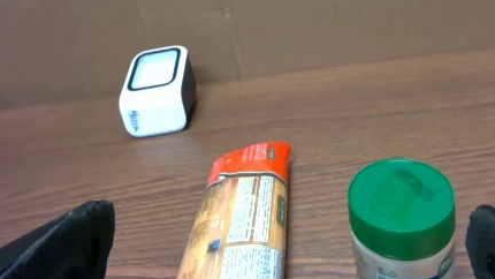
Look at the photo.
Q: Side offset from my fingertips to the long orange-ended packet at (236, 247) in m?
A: 0.041 m to the left
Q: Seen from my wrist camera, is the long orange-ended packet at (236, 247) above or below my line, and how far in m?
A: 0.157 m down
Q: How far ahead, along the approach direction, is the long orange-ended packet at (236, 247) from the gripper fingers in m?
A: 0.133 m
